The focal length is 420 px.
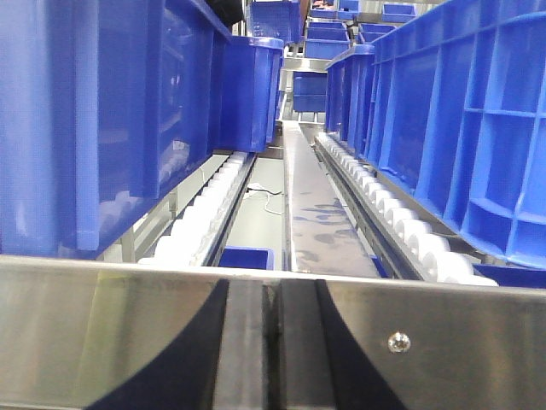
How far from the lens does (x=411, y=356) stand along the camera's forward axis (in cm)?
17.6

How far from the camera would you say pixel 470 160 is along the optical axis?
0.282 metres

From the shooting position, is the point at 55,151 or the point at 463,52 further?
the point at 463,52

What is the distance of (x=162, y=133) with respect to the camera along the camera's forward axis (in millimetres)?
340

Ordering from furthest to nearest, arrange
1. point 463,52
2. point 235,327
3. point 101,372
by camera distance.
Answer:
point 463,52 > point 101,372 > point 235,327

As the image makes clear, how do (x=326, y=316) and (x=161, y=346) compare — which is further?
(x=161, y=346)

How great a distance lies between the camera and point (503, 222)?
24.0 centimetres

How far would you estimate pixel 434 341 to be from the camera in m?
0.175

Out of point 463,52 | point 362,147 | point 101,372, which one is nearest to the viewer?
point 101,372

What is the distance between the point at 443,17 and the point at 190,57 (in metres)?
0.223

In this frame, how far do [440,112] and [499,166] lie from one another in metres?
0.100

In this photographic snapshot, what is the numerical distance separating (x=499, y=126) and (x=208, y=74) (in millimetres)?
327

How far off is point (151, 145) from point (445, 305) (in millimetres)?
214

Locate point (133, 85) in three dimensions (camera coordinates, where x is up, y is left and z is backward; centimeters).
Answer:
(6.3, 8.2, -26.5)

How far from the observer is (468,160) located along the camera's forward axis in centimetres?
28.3

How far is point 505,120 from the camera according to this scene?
247 mm

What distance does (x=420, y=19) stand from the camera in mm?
394

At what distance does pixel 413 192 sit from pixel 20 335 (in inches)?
12.32

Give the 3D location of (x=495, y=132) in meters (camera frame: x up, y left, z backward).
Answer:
(0.032, -0.140, -0.256)

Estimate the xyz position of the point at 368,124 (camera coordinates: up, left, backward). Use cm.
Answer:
(8.8, -14.9, -59.9)

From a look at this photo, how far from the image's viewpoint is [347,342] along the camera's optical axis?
0.268 feet

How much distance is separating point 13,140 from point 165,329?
0.343ft

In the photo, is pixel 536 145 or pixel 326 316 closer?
pixel 326 316
